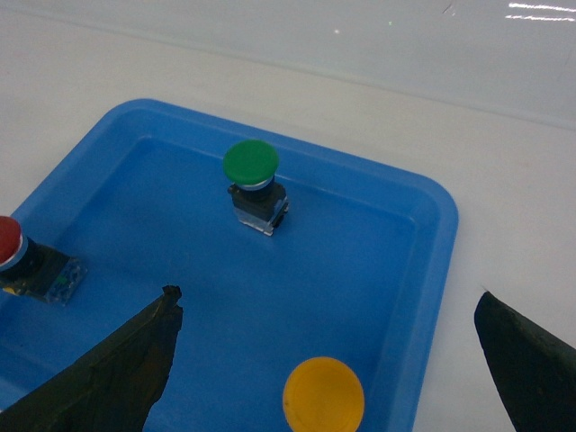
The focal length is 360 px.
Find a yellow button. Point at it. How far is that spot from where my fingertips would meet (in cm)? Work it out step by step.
Where the fingertips would meet: pixel (327, 306), depth ≈ 10.1 cm
Yellow button: pixel (323, 394), depth ≈ 17.1 cm
Ahead = object depth − fingertip depth = 17.1 − 10.1 = 7.0 cm
Right of the fingertips ≈ 0.4 cm
Down from the fingertips ≈ 5.8 cm
Straight-line distance = √(ahead² + right² + down²) = √(7.0² + 0.4² + 5.8²) = 9.1 cm
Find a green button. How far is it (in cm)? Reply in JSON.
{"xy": [250, 162], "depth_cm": 24.6}
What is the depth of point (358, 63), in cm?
40.8
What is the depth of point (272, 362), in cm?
25.0
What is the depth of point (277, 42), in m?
0.429
